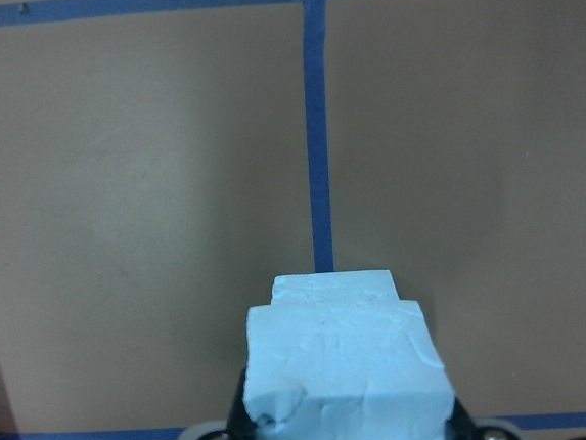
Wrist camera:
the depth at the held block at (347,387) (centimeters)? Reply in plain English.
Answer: From the viewpoint of this photo, the held block at (347,387) is 13.9 centimeters away.
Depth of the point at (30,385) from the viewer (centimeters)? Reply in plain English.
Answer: From the lens, the point at (30,385) is about 27.8 centimeters away.
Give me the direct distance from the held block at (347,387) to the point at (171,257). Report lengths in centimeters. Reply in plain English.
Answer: Straight-line distance, the held block at (347,387) to the point at (171,257): 14.5 centimeters.
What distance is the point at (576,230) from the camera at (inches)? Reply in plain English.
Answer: The point at (576,230) lies at roughly 9.4 inches from the camera.
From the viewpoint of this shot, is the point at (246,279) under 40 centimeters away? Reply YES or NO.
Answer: YES
